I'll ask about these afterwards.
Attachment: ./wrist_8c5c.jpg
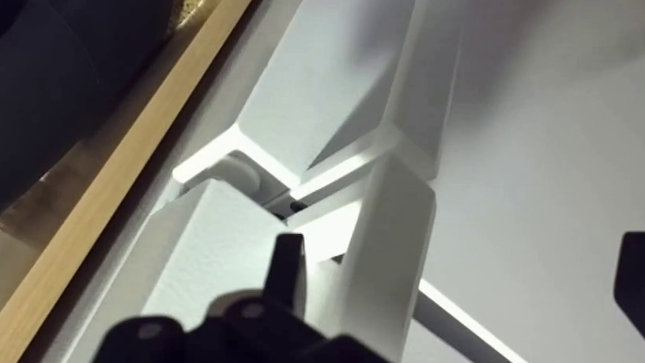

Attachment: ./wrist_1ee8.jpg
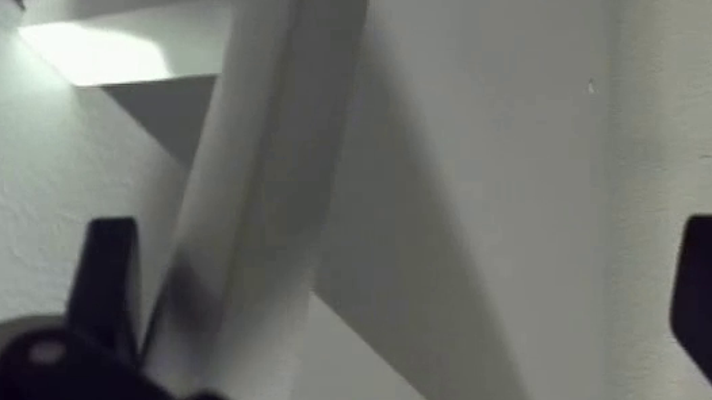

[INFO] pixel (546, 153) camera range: 0.831m
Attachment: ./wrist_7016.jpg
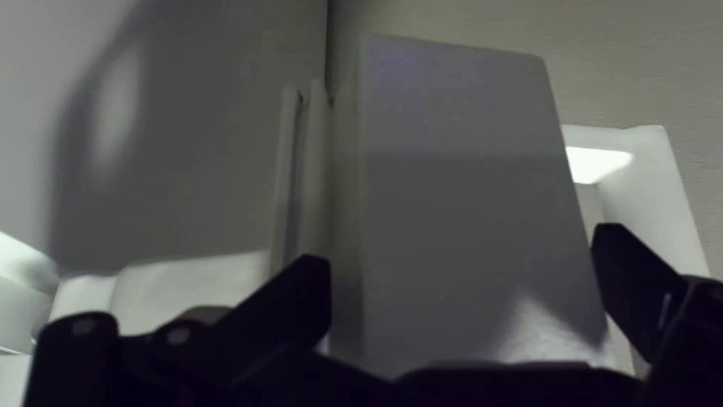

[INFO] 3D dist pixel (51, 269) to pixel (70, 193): 0.062m
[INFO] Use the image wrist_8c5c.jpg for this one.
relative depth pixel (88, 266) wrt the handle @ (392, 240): 0.105m
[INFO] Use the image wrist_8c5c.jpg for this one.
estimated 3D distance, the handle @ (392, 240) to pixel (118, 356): 0.118m
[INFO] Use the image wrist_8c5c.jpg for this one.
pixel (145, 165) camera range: 0.337m
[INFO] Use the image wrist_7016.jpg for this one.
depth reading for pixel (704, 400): 0.081m
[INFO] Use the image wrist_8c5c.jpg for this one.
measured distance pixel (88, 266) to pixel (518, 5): 0.459m
